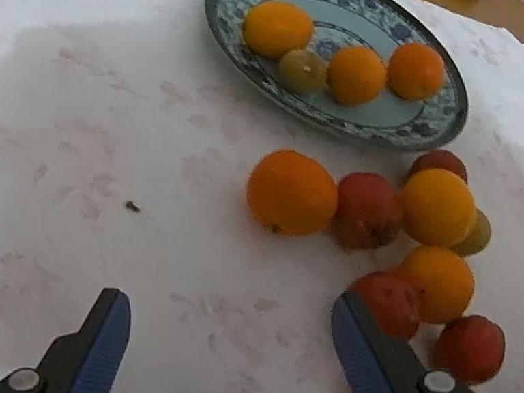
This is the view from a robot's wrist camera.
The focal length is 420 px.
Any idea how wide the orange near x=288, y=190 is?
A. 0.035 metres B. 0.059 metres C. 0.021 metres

A

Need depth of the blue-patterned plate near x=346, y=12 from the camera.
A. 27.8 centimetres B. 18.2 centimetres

A

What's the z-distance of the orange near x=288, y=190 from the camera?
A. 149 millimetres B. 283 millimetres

A

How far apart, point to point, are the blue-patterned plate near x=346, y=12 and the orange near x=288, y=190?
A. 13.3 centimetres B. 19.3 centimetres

B

